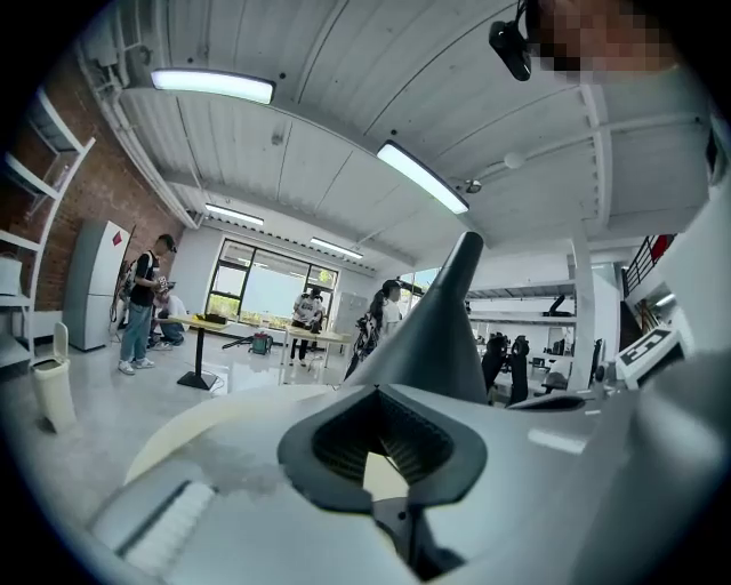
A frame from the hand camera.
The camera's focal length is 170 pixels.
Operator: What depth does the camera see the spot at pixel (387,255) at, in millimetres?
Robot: ~3474 mm
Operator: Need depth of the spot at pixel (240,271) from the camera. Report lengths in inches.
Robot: ~143.2 in
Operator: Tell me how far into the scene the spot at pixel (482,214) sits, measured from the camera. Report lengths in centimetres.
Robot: ~190.0 cm
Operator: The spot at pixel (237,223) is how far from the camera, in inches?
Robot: ~128.3 in
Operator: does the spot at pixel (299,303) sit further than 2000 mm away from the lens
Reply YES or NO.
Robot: YES
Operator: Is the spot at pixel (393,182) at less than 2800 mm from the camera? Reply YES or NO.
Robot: YES
